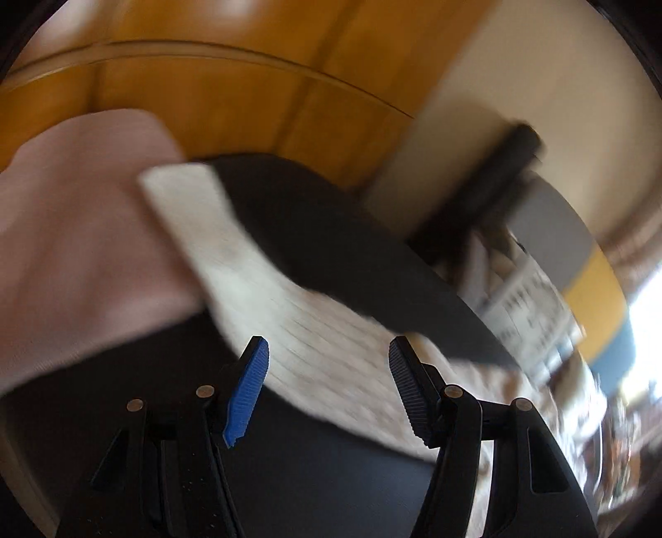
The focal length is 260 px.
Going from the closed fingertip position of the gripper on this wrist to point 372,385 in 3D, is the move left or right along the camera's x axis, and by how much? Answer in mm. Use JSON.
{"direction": "right", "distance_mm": 43}

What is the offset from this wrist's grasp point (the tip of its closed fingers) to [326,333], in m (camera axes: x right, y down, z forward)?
(-0.002, 0.022, 0.110)

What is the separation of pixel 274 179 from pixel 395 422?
37.9cm

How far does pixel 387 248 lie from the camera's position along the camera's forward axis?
392 mm

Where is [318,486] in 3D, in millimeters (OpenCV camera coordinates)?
(-7, 157, 140)

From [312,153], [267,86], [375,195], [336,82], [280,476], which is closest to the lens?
[280,476]

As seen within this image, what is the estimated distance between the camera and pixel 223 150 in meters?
0.412

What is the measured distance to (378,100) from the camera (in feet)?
2.115

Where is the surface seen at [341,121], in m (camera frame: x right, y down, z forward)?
(0.039, -0.430, 0.620)

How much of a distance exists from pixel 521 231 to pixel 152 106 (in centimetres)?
102.4

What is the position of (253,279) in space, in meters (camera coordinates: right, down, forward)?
(-0.073, 0.006, 0.241)

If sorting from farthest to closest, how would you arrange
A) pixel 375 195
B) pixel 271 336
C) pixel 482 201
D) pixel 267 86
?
pixel 375 195 > pixel 482 201 > pixel 267 86 > pixel 271 336

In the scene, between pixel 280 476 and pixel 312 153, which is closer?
pixel 280 476

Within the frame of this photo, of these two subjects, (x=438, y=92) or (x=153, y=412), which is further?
(x=438, y=92)

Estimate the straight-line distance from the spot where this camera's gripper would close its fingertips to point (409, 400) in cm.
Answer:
5.7

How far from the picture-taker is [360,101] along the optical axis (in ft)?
1.957

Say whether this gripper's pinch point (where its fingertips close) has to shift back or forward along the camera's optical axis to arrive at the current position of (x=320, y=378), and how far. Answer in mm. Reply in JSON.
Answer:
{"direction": "forward", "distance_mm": 75}

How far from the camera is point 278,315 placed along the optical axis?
9.04 inches

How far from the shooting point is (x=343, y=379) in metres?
0.214

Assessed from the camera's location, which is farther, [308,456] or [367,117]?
[367,117]

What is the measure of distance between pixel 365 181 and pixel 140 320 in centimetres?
111.0

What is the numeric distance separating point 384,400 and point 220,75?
0.487 meters

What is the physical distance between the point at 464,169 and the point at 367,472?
3.793 ft

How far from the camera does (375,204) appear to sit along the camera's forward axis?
1.275 m

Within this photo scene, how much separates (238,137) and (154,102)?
0.201 meters

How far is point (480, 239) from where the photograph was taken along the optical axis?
755 millimetres

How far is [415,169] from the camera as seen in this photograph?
1078 millimetres
